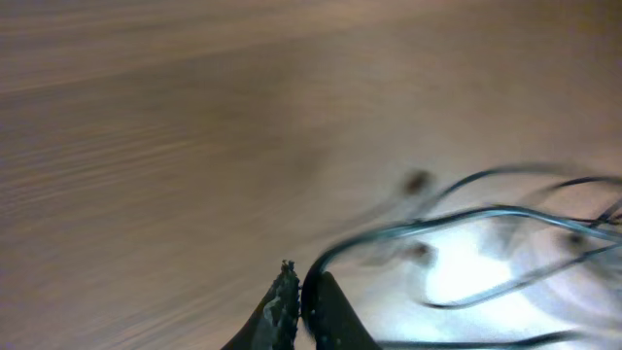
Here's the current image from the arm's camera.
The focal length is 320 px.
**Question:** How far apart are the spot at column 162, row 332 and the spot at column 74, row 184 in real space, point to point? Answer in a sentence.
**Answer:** As the crow flies, the spot at column 162, row 332 to the spot at column 74, row 184 is 0.167 meters.

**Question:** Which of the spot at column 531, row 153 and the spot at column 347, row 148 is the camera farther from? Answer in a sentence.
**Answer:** Of the spot at column 531, row 153 and the spot at column 347, row 148, the camera is farther from the spot at column 531, row 153.

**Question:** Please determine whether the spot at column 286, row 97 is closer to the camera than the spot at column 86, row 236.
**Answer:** nope

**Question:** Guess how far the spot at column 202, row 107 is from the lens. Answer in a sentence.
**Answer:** The camera is separated from the spot at column 202, row 107 by 0.333 meters.

